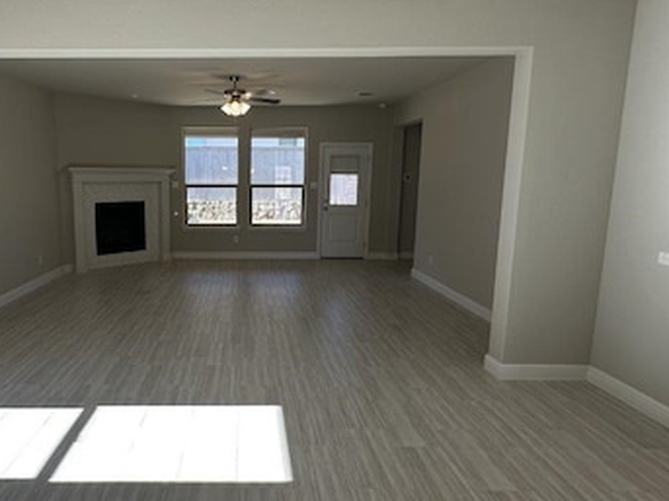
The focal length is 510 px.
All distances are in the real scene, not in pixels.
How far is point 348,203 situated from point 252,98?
124 inches

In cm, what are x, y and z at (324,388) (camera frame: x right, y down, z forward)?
(-10, 99, 366)

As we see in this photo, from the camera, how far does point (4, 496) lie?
2.13 metres

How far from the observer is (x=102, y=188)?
7.58 metres

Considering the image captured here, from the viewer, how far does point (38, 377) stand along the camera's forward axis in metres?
3.43

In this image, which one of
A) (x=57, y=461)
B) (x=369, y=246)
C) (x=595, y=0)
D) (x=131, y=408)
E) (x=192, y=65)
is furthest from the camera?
(x=369, y=246)

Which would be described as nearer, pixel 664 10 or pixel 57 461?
pixel 57 461

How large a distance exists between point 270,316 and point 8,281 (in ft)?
10.4

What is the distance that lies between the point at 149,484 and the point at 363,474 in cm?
108

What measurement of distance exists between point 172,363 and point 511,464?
2437mm

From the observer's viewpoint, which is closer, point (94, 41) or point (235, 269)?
point (94, 41)

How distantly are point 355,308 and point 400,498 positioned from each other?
11.7 feet

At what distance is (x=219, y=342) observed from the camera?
177 inches

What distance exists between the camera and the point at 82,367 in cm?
369

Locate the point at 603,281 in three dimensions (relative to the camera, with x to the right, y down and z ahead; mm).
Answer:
(1844, 231, 4064)

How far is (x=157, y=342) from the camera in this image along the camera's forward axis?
438 centimetres

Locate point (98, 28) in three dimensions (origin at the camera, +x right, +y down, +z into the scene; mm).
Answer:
(-1604, -1505, 3244)

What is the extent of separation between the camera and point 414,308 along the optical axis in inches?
242

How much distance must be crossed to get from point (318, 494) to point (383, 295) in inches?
174

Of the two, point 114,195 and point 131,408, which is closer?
point 131,408

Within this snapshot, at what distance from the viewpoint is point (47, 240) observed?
6.61 meters

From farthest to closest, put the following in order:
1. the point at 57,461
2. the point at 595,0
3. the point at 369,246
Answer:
the point at 369,246 → the point at 595,0 → the point at 57,461

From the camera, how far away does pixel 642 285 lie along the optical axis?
3.74m
